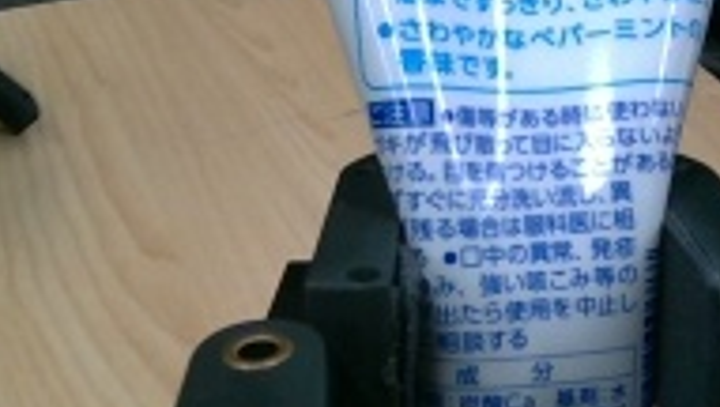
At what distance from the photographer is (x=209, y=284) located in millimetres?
361

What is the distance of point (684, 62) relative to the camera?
0.08 meters

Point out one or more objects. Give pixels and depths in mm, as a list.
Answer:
- white toothpaste tube (525, 81): 80 mm

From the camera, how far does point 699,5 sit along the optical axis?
0.261 feet

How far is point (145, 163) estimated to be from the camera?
40.8 centimetres

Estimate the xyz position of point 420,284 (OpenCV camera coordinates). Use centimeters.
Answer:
(0.7, 0.8, 8.7)

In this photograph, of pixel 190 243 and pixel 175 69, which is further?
pixel 175 69

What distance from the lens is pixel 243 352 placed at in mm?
73

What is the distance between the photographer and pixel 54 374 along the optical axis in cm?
32.7

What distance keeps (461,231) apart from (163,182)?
33.1cm

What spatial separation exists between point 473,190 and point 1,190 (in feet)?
1.16

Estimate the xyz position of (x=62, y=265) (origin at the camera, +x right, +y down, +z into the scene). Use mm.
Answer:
(-124, 26, 363)

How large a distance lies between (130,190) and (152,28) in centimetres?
13.1

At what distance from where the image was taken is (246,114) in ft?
1.44

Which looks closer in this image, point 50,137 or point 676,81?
point 676,81

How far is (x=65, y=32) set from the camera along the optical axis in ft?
1.57

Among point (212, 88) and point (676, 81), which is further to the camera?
point (212, 88)

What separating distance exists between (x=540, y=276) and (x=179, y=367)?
0.884ft
